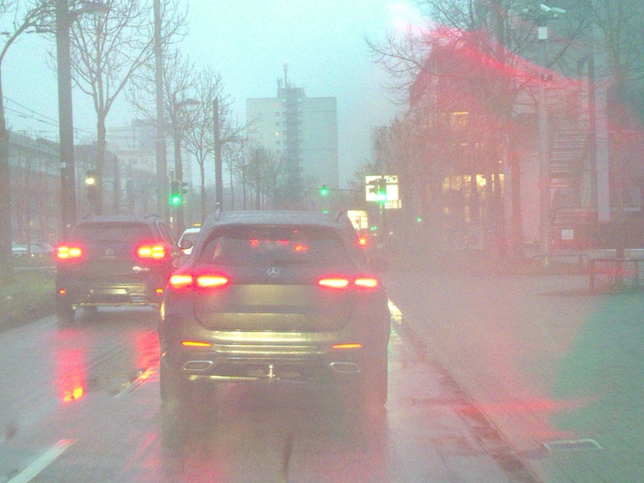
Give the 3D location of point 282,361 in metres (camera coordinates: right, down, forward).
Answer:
(-0.30, 0.90, 12.91)

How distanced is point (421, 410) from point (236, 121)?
8.49 feet

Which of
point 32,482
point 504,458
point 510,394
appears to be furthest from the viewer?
point 510,394

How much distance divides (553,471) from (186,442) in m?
3.47

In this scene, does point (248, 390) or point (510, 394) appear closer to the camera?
point (248, 390)

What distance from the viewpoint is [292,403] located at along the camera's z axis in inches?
507

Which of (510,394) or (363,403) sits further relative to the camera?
(510,394)

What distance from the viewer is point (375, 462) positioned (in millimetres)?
12747

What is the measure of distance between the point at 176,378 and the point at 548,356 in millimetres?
6367

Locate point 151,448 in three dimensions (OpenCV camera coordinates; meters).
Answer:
(-1.28, 1.54, 12.80)

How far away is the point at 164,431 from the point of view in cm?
1285

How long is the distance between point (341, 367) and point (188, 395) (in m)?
1.18

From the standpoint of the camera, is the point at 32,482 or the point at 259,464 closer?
the point at 32,482

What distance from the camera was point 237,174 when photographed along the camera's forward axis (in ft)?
42.5

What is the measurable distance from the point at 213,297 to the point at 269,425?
106 centimetres

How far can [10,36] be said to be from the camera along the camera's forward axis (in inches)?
1293

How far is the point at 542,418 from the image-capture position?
1299 centimetres

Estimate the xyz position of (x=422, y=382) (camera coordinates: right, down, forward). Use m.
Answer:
(0.76, 1.06, 12.86)

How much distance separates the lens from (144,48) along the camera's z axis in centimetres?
4576

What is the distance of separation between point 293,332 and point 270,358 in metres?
0.27

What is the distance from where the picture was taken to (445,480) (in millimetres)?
12707

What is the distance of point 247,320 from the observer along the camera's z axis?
1291cm

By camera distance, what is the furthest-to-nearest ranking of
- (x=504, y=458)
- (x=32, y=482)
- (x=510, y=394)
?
(x=510, y=394), (x=504, y=458), (x=32, y=482)
